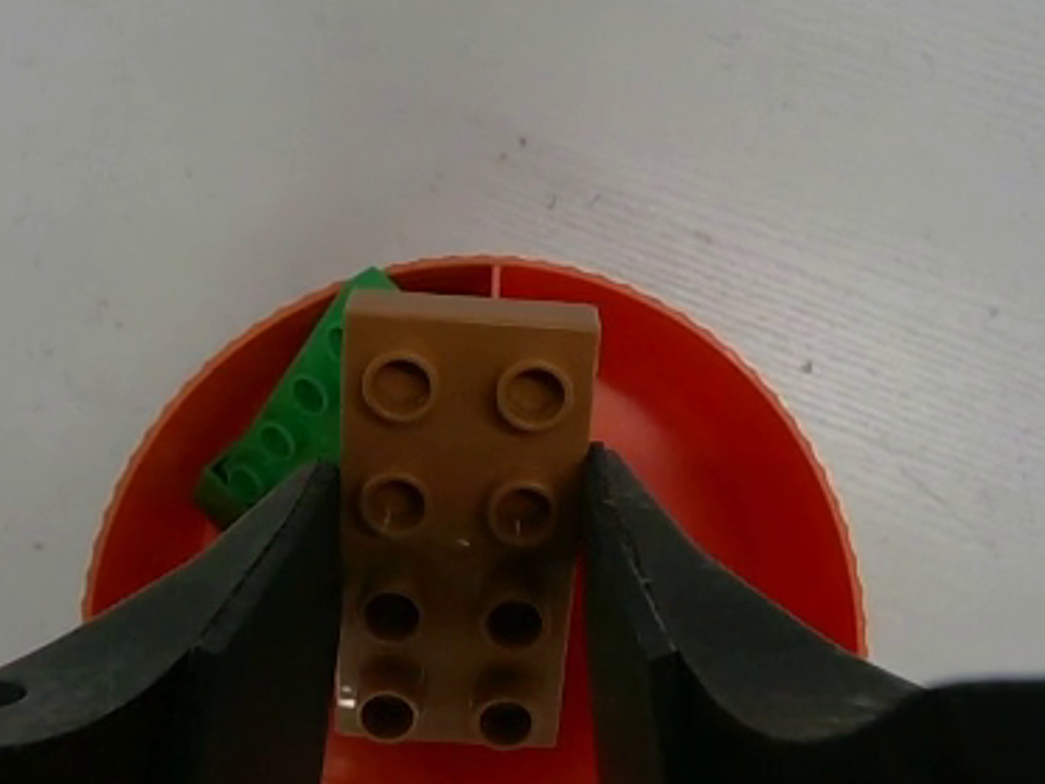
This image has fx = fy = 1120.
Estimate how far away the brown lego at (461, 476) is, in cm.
15.3
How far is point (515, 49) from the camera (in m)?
0.32
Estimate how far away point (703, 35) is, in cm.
31.9
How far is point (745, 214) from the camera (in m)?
0.31
